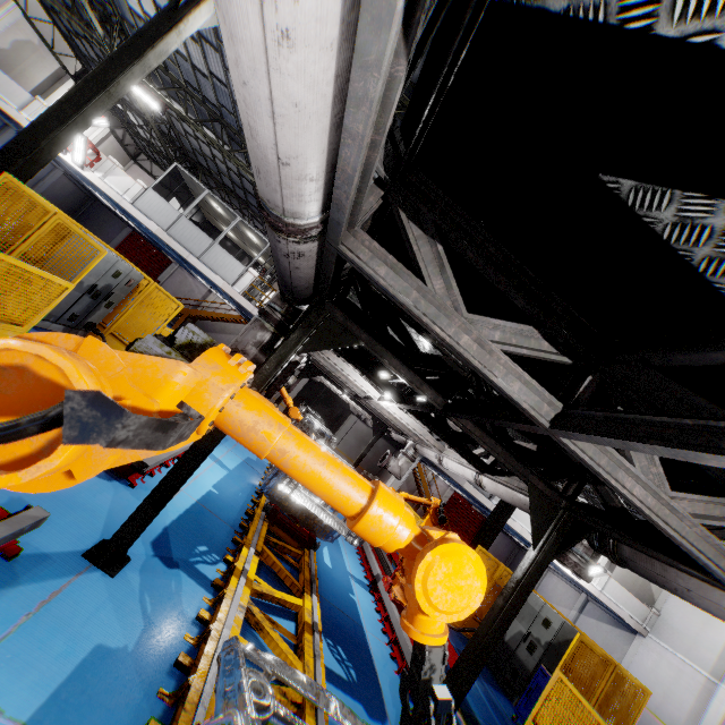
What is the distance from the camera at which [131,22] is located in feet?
45.3

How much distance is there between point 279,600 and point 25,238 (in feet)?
22.6

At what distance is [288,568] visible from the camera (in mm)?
6289

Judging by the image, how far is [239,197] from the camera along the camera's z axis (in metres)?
22.3

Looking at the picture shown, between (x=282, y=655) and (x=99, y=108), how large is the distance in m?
10.1

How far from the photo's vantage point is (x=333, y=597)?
6543mm

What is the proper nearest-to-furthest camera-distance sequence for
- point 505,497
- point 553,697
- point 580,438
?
1. point 580,438
2. point 505,497
3. point 553,697

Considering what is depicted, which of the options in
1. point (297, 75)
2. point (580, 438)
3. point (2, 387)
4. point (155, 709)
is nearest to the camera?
point (2, 387)

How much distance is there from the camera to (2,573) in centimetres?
280

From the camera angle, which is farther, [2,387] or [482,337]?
[482,337]

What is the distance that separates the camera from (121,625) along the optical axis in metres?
3.13

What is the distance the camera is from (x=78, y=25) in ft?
48.0

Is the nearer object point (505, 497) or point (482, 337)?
point (482, 337)

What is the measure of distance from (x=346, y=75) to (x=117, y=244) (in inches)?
1347

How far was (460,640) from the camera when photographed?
31.9 feet

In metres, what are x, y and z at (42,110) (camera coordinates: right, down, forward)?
(-15.10, -11.90, 17.11)

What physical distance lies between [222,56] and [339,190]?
46.6 feet

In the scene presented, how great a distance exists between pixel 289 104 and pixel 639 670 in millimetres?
29245

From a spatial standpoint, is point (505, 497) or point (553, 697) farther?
point (553, 697)

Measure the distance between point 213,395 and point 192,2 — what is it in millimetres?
10521

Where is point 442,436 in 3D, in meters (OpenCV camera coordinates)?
(1.45, 1.35, 6.59)

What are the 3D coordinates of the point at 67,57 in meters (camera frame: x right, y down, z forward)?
(-16.74, -17.32, 20.56)

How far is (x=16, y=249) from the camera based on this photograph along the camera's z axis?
587cm
